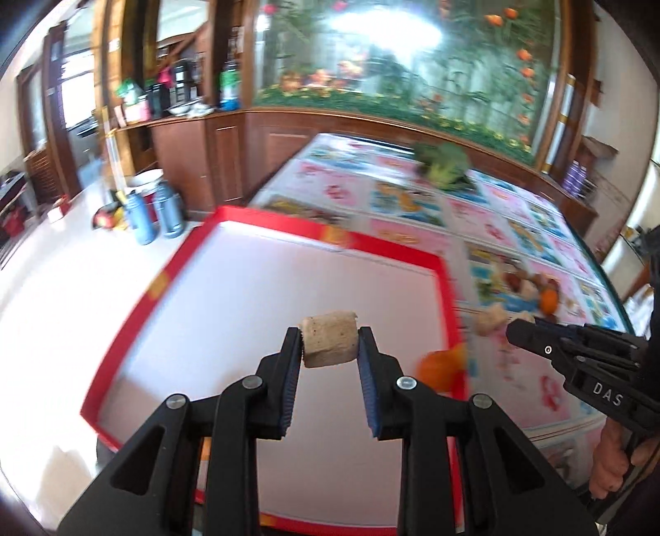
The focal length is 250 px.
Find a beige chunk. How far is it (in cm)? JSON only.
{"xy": [328, 335], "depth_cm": 10.9}
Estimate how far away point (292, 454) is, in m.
0.126
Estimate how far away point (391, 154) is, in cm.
56.2
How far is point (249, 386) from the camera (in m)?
0.073
